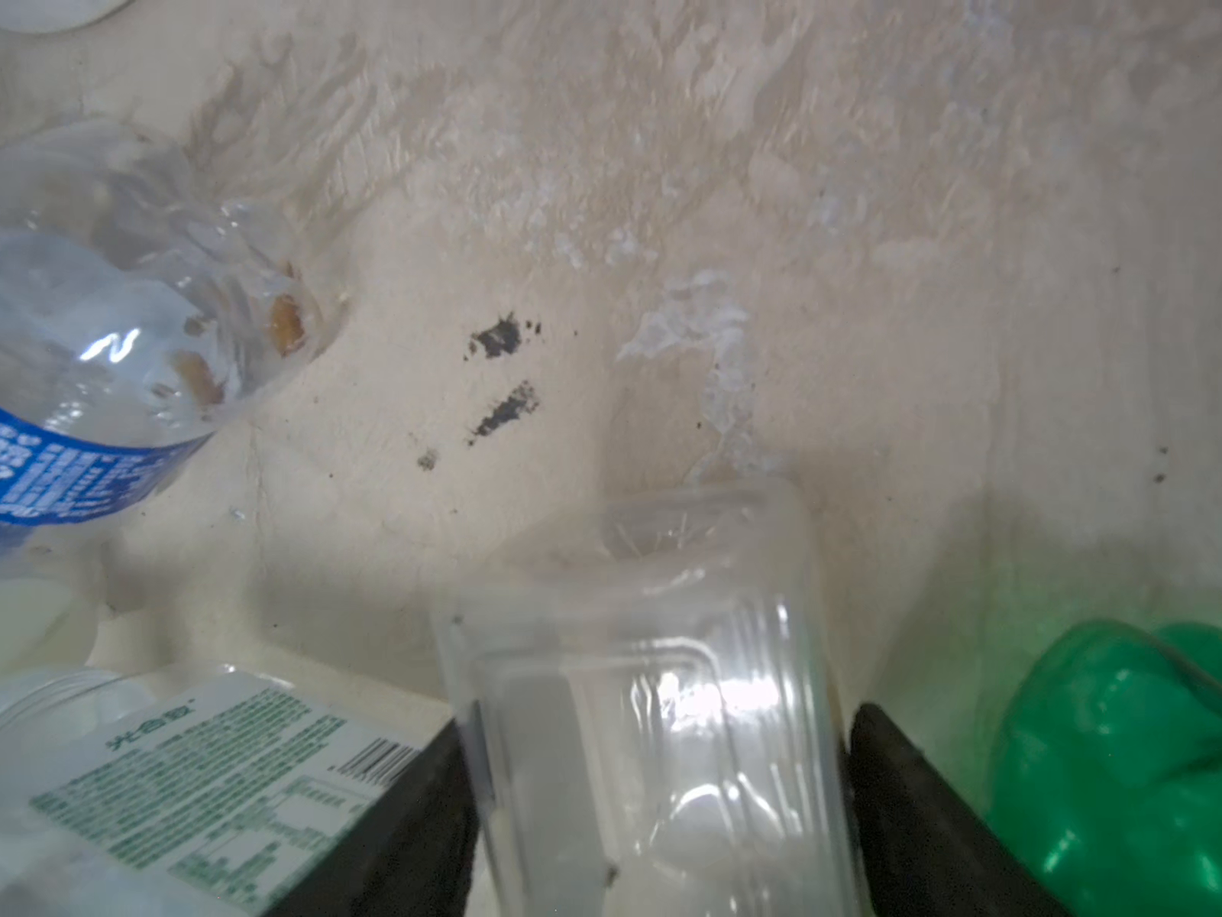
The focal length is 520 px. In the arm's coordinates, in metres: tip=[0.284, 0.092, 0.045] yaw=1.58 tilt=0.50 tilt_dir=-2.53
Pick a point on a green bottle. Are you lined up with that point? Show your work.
Green bottle: pixel (1184, 754)
Spot straight below the gripper: (715, 669)
Gap right in the picture ≈ 0.073 m
Gap up in the picture ≈ 0.013 m (measured parallel to the ground, though from here the point appears below the landing spot)
Picture right, in the arm's axes = (cos(yaw), sin(yaw)) = (cos(1.58), sin(1.58)) = (-0.009, 1.000)
Picture up, in the arm's axes = (-sin(yaw), cos(yaw)) = (-1.000, -0.009)
Move = gap right * picture right + gap up * picture up = 0.073 * (-0.009, 1.000) + 0.013 * (-1.000, -0.009) = (-0.014, 0.073) m
Goal = tip + move = (0.284, 0.092) + (-0.014, 0.073) = (0.270, 0.165) m
Distance to move = sqrt((-0.014)^2 + 0.073^2) = 0.074 m
Lined up (within 0.02 m)? 0.074 >= 0.02, so no
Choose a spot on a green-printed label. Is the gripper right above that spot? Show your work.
Green-printed label: pixel (185, 761)
Spot straight below the gripper: (715, 669)
Gap right in the picture ≈ -0.127 m
Gap up in the picture ≈ -0.025 m
Picture right, in the arm's axes = (cos(yaw), sin(yaw)) = (cos(1.58), sin(1.58)) = (-0.009, 1.000)
Picture up, in the arm's axes = (-sin(yaw), cos(yaw)) = (-1.000, -0.009)
Move = gap right * picture right + gap up * picture up = -0.127 * (-0.009, 1.000) + (-0.025) * (-1.000, -0.009) = (0.026, -0.127) m
Goal = tip + move = (0.284, 0.092) + (0.026, -0.127) = (0.310, -0.035) m
Distance to move = sqrt(0.026^2 + (-0.127)^2) = 0.130 m
Lined up (within 0.02 m)? 0.130 >= 0.02, so no
